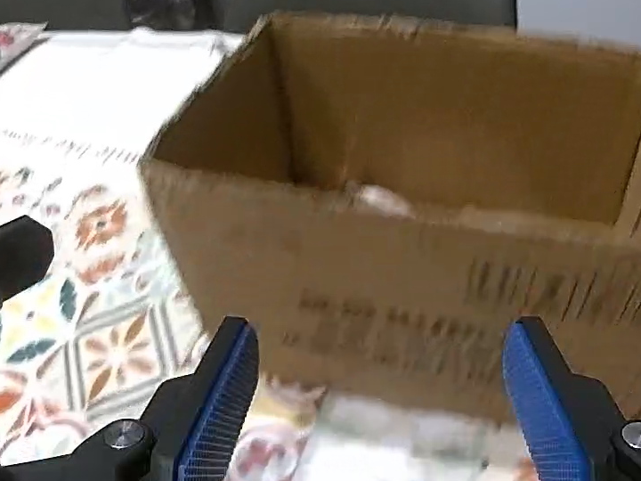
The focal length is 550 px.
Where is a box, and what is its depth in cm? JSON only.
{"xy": [553, 171], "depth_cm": 32.7}
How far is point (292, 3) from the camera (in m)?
0.666
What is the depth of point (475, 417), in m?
0.269
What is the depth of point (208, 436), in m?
0.083
